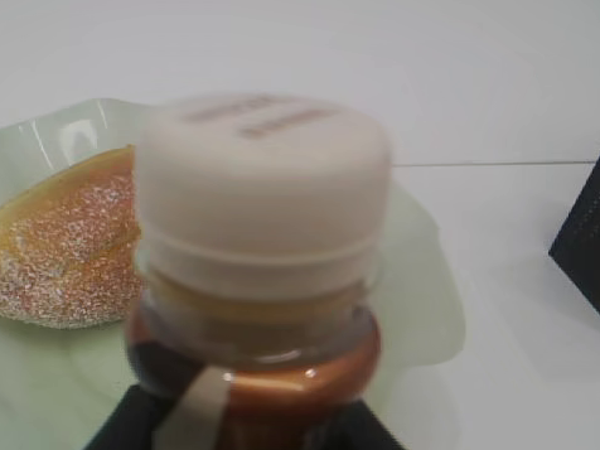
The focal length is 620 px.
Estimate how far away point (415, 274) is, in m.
0.24
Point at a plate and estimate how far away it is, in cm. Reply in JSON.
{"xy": [30, 391], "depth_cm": 23.3}
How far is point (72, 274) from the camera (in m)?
0.23
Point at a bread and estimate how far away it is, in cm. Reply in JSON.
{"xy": [47, 261], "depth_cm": 23.2}
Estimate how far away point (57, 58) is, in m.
0.47
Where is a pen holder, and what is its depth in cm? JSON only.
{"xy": [593, 246], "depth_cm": 31.0}
